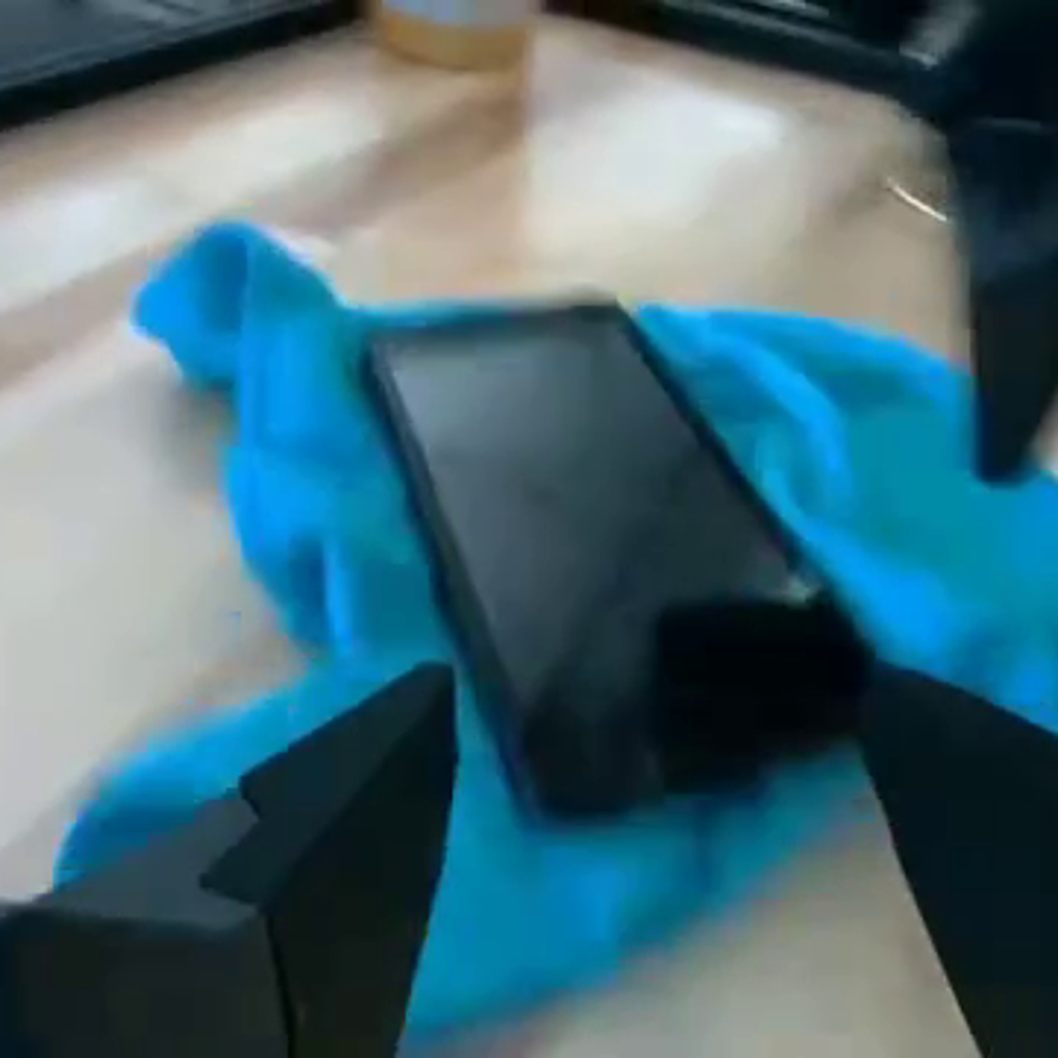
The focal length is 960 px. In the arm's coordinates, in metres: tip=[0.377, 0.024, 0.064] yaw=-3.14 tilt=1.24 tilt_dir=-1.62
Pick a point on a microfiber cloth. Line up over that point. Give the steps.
Microfiber cloth: pixel (618, 886)
Where the gripper would land: (575, 987)
Gap right in the picture ≈ 0.006 m
Gap up in the picture ≈ 0.014 m
Picture right, in the arm's axes = (cos(yaw), sin(yaw)) = (cos(-3.14), sin(-3.14)) = (-1.000, -0.002)
Picture up, in the arm's axes = (-sin(yaw), cos(yaw)) = (0.002, -1.000)
Move = gap right · picture right + gap up · picture up = 0.006 · (-1.000, -0.002) + 0.014 · (0.002, -1.000) = (-0.006, -0.014) m
Target = tip + move = (0.377, 0.024) + (-0.006, -0.014) = (0.371, 0.010) m
Length of the move = √((-0.006)² + (-0.014)²) = 0.015 m
Lined up already (within 0.02 m)? 0.015 < 0.02, so yes
